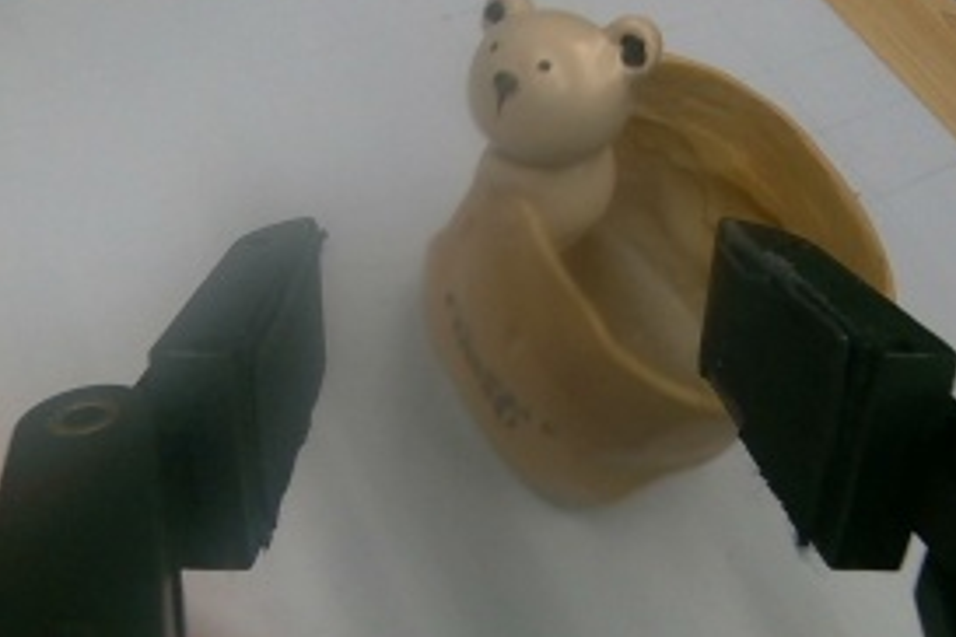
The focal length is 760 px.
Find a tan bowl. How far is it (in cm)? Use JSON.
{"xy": [565, 330], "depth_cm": 13.0}
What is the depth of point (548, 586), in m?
0.17
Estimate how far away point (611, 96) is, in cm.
12.6
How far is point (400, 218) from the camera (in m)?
0.22
